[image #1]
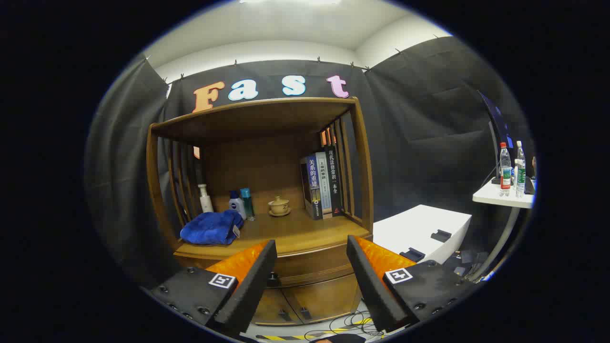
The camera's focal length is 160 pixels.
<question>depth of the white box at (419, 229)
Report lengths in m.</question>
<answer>0.530m</answer>
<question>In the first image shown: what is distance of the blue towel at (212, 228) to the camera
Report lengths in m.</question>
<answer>0.368m</answer>
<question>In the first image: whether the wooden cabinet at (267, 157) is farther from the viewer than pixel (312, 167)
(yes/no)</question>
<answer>yes</answer>
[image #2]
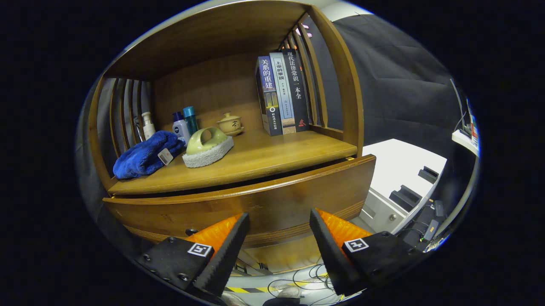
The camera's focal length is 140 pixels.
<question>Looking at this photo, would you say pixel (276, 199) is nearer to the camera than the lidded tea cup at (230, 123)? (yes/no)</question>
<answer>yes</answer>
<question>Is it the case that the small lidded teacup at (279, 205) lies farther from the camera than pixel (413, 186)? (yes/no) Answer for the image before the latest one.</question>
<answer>no</answer>
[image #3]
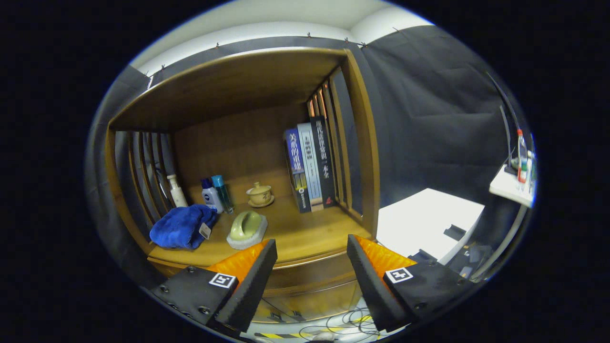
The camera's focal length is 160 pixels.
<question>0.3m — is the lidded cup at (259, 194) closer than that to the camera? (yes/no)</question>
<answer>no</answer>
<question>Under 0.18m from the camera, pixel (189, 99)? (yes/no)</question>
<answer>no</answer>
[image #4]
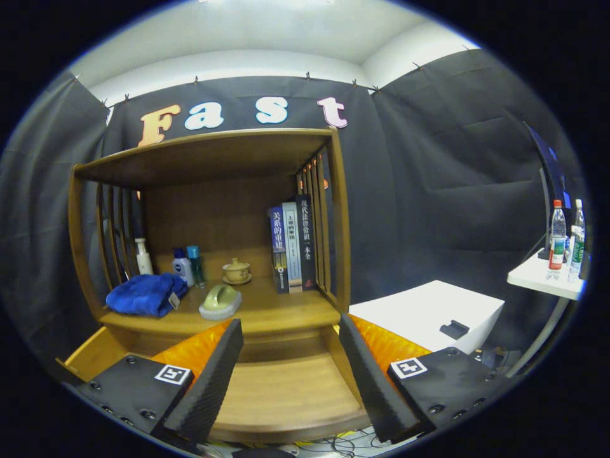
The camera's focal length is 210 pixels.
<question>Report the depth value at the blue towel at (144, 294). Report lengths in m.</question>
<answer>0.345m</answer>
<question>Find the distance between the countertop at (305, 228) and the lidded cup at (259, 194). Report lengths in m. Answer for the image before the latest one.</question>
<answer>0.215m</answer>
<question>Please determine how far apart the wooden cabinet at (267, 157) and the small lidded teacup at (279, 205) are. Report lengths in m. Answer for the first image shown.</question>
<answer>0.256m</answer>
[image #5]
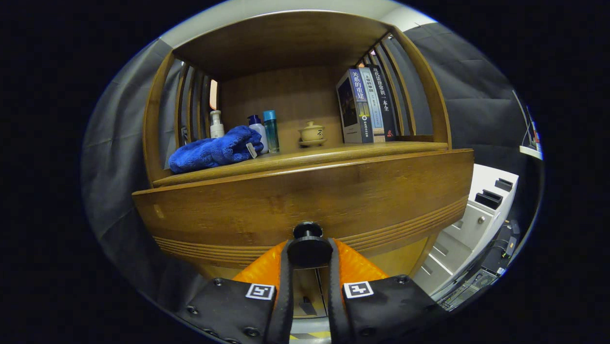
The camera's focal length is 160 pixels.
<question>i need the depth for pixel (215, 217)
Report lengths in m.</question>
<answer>0.157m</answer>
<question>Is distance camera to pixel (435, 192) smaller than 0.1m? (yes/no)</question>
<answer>no</answer>
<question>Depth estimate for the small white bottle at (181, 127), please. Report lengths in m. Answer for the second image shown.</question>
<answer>0.376m</answer>
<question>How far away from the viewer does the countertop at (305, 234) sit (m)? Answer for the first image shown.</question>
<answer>0.433m</answer>
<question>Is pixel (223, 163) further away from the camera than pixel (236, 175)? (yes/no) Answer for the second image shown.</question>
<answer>yes</answer>
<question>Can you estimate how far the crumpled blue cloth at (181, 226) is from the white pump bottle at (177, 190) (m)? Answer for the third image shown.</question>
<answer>0.215m</answer>
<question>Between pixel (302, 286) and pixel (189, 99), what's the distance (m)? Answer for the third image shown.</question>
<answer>0.551m</answer>
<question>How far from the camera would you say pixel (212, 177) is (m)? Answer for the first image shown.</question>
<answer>0.622m</answer>
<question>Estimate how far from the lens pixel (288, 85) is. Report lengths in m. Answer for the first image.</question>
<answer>0.971m</answer>
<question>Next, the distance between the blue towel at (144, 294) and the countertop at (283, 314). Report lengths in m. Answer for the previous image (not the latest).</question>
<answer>0.323m</answer>
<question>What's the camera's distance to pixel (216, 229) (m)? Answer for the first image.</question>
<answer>0.358m</answer>
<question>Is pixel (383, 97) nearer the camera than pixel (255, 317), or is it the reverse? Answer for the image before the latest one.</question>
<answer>pixel (255, 317)</answer>
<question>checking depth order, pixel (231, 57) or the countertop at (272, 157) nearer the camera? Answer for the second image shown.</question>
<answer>the countertop at (272, 157)</answer>
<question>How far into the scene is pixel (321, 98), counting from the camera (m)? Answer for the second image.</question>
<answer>0.256m</answer>
